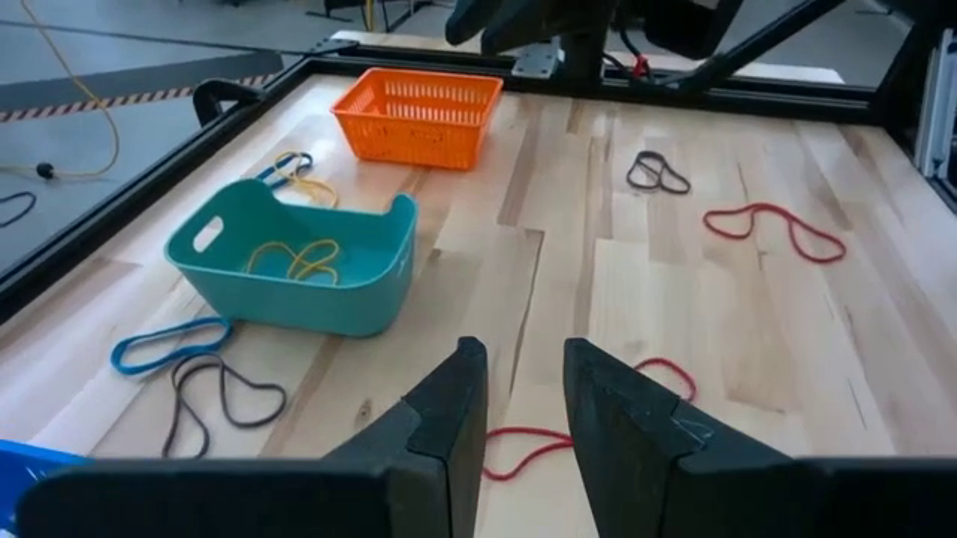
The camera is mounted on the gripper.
How far left/right must the TCP travel to sit in line with the orange basket at (399, 135)? Don't use digits. left by nine centimetres
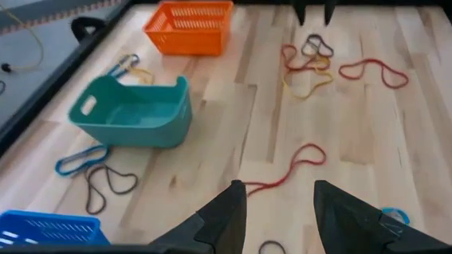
How far left/right must the TCP travel to sit in line with the blue basket at (29, 228)? Don't use digits. left by twenty-five centimetres
